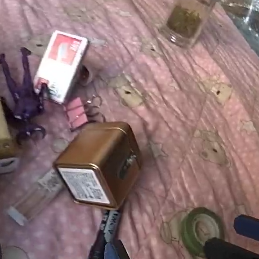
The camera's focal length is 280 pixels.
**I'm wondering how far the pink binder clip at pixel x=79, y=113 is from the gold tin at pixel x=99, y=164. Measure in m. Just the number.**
0.097

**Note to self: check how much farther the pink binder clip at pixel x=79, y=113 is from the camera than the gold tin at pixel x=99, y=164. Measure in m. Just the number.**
0.084

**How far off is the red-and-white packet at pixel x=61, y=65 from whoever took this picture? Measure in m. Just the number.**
0.265

